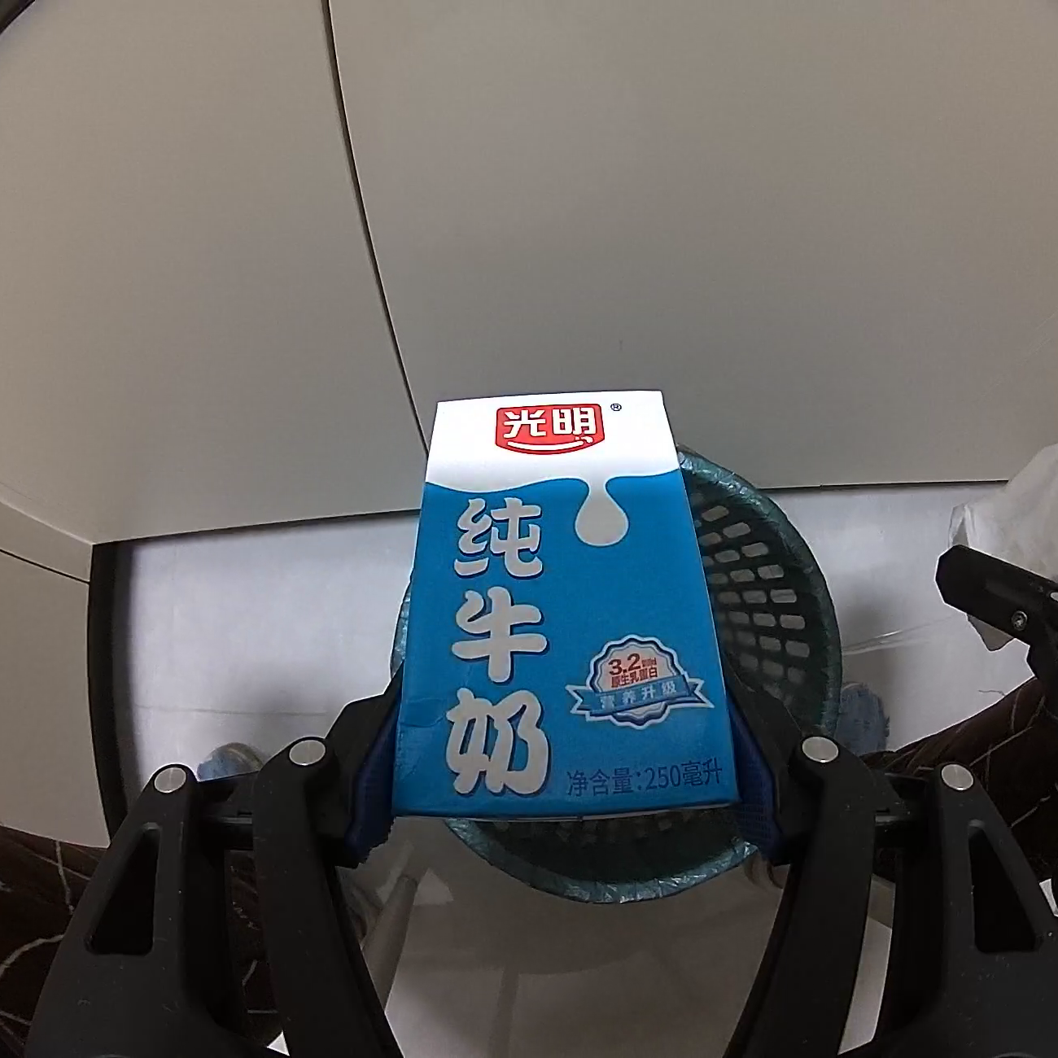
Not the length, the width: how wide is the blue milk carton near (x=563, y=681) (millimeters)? about 62 mm
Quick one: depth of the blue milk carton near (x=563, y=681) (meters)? about 0.092 m
